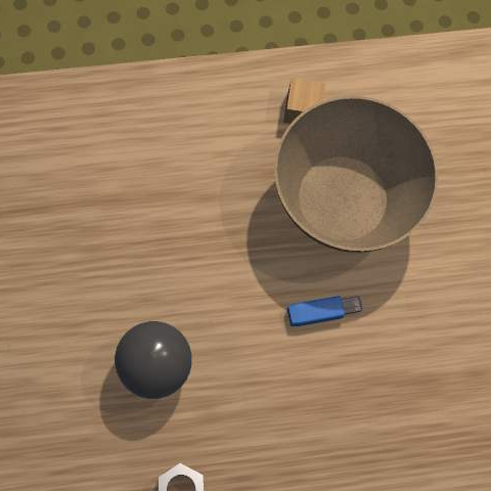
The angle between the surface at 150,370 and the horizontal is 25 degrees.
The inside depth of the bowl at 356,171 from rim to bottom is 61 mm.
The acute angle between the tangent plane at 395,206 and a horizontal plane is 62 degrees.
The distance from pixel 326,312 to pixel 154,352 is 142 mm.
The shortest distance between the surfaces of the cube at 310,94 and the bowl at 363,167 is 13 mm.
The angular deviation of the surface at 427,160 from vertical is 12 degrees.
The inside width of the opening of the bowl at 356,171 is 117 mm.
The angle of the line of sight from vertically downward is 16 degrees.
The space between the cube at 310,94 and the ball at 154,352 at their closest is 197 mm.
